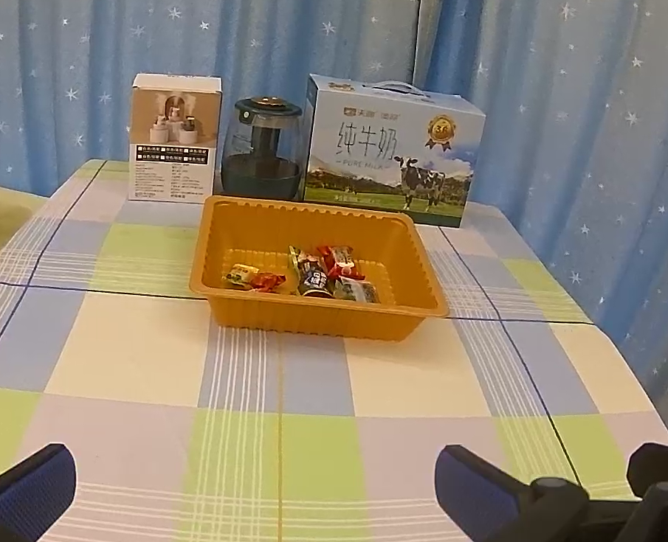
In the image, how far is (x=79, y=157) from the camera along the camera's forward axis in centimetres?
121.8

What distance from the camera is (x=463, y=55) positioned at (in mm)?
1018

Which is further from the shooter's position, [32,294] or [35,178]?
[35,178]

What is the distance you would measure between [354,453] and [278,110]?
0.537m

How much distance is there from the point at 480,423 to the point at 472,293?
0.253 metres

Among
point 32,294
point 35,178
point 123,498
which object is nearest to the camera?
point 123,498

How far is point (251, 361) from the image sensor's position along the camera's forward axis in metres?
0.551

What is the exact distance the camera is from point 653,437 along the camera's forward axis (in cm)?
54.6

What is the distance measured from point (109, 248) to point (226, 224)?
160 mm

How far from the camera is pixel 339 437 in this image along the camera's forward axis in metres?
0.482

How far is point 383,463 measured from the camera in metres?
0.465

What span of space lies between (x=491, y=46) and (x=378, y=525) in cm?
85.7

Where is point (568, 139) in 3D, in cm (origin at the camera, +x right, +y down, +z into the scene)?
(47.4, -26.6, 101.3)

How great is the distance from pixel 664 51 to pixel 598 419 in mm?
766

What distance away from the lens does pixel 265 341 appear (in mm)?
581

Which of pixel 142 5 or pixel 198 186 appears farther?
pixel 142 5

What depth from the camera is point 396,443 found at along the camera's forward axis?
0.489m

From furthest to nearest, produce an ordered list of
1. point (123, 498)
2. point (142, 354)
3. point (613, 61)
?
point (613, 61) → point (142, 354) → point (123, 498)

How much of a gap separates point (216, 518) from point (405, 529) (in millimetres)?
151

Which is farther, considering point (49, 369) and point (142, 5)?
point (142, 5)

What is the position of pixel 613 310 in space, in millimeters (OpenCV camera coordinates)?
(665, 79, 1186)

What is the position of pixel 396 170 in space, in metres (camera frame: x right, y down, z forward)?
(0.102, -0.161, 0.871)

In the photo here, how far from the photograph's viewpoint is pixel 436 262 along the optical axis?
0.810 metres
